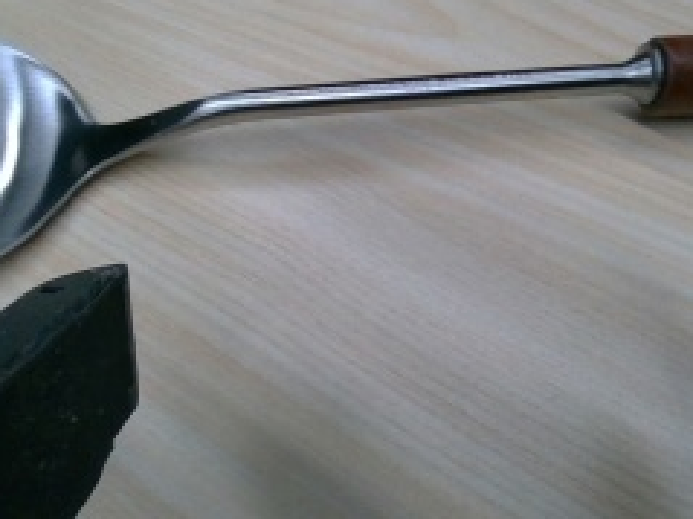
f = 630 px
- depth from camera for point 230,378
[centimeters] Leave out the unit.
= 12.4
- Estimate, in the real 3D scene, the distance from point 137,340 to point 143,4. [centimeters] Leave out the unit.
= 10.3
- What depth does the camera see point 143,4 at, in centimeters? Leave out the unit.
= 17.9
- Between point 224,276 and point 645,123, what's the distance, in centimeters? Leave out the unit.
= 10.5
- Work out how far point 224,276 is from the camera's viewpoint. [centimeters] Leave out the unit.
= 13.5
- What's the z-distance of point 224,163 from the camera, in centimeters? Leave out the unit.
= 14.9
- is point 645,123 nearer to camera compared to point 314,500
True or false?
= false
